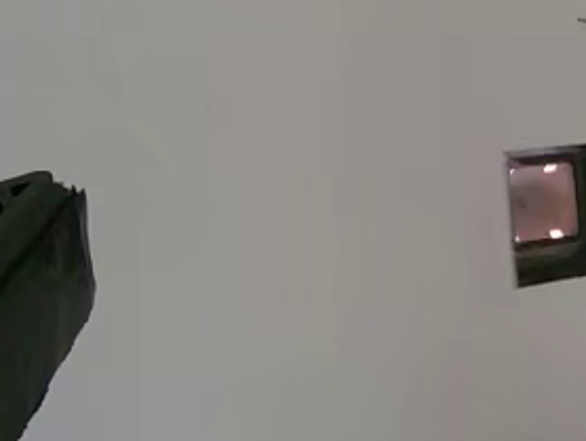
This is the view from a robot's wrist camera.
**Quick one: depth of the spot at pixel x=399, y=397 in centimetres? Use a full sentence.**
The estimated depth of the spot at pixel x=399, y=397 from the camera is 36.1 cm.

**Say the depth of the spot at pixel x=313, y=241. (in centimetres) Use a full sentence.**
From the lens, the spot at pixel x=313, y=241 is about 35.2 cm away.

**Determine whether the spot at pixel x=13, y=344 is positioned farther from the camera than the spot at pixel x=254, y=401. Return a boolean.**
false

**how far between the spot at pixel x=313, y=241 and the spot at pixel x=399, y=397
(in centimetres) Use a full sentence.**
A straight line from the spot at pixel x=313, y=241 to the spot at pixel x=399, y=397 would be 7.7 cm long.

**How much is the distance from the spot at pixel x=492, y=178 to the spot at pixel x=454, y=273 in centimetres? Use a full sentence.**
The spot at pixel x=454, y=273 lies at a distance from the spot at pixel x=492, y=178 of about 4.5 cm.

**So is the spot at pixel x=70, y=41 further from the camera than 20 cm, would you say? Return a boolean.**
true

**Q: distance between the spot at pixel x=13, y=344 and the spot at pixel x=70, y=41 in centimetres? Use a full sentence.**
The spot at pixel x=70, y=41 lies at a distance from the spot at pixel x=13, y=344 of about 25.5 cm.

